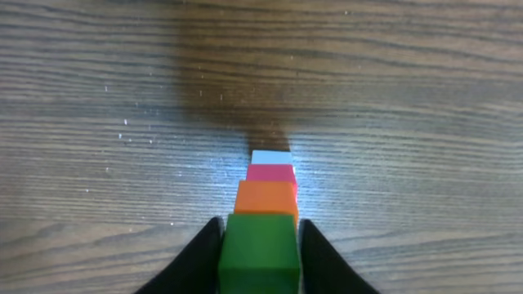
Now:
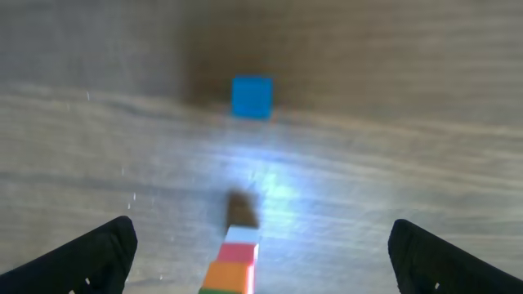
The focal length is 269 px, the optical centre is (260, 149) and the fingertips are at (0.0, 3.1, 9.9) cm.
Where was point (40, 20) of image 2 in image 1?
out of view
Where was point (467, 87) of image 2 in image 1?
out of view
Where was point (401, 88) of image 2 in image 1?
out of view
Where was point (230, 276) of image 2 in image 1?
[271, 195]
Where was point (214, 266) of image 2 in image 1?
[245, 187]
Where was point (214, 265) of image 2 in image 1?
[244, 185]
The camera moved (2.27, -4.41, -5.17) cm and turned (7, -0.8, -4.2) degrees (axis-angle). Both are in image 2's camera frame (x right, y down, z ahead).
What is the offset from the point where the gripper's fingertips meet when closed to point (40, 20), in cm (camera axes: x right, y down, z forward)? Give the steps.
Same point in image 1: out of view, so can't triangulate
Depth by eye ≈ 20.7 cm
Right of the camera ≈ -17.1 cm
Down from the camera ≈ -10.1 cm
Offset = (right, down, depth) - fingertips = (-17.1, -10.1, 20.7) - (0.0, 3.1, 9.9) = (-17.1, -13.2, 10.8) cm
Would the fingertips close on that exact spot? no
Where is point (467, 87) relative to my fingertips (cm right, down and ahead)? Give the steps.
Same point in image 1: out of view, so can't triangulate
Depth by eye ≈ 20.3 cm
Right of the camera ≈ 15.8 cm
Down from the camera ≈ -4.8 cm
Offset = (right, down, depth) - fingertips = (15.8, -4.8, 20.3) - (0.0, 3.1, 9.9) = (15.8, -7.9, 10.4) cm
Would the fingertips close on that exact spot? no
